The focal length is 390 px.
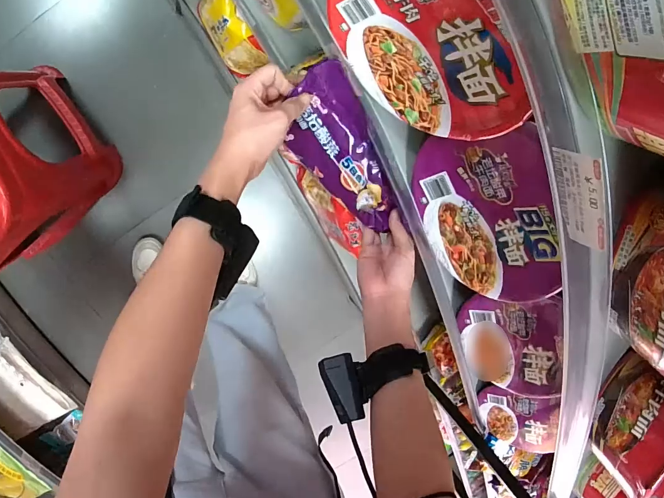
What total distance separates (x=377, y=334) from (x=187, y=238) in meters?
0.228

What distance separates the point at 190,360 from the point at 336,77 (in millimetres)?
277

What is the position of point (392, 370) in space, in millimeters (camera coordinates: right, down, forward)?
(64, 122, 375)

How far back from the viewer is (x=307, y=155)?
40.5cm

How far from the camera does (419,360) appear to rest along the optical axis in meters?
0.376

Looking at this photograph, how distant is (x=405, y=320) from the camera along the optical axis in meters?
0.398

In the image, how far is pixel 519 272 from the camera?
1.168 feet

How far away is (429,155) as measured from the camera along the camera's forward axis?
1.164 ft

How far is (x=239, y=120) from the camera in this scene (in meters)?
0.308

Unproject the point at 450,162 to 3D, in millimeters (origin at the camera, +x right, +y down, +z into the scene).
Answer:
(111, -80, 341)

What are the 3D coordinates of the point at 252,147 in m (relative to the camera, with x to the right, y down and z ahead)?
(-0.064, -0.084, 0.306)

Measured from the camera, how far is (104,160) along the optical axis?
0.732 metres

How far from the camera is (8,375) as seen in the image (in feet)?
2.086

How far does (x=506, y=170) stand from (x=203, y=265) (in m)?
0.261

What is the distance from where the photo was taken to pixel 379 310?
40.6cm

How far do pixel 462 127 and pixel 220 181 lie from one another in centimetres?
20.3
